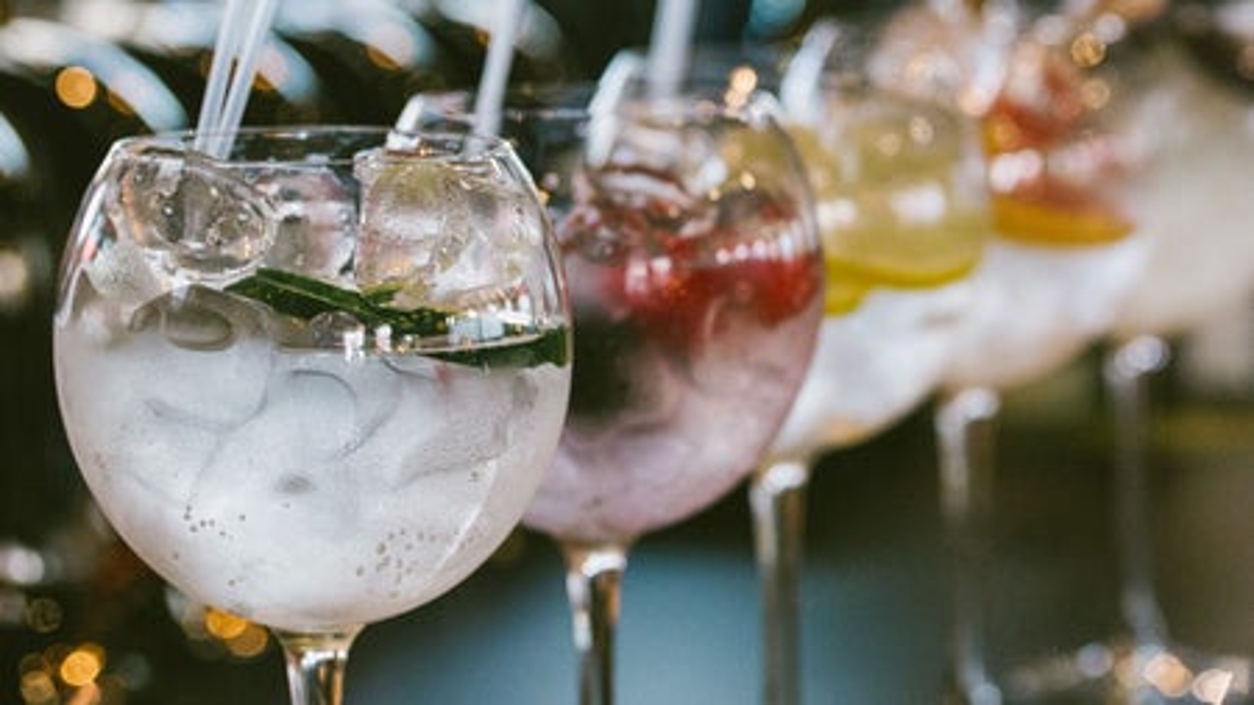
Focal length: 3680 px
**Question:** Estimate the physical length of the green garnish seen at x=399, y=319 from the picture. Tell me briefly.
**Answer:** In real life, the green garnish seen at x=399, y=319 is about 71 millimetres long.

**Question:** Estimate the physical length of the glass rim seen at x=324, y=132 from the picture. Tell me briefly.
**Answer:** In real life, the glass rim seen at x=324, y=132 is about 85 millimetres long.

**Question:** Estimate the physical length of the glass stem seen at x=1135, y=483 from the picture. Tell me briefly.
**Answer:** In real life, the glass stem seen at x=1135, y=483 is about 121 millimetres long.

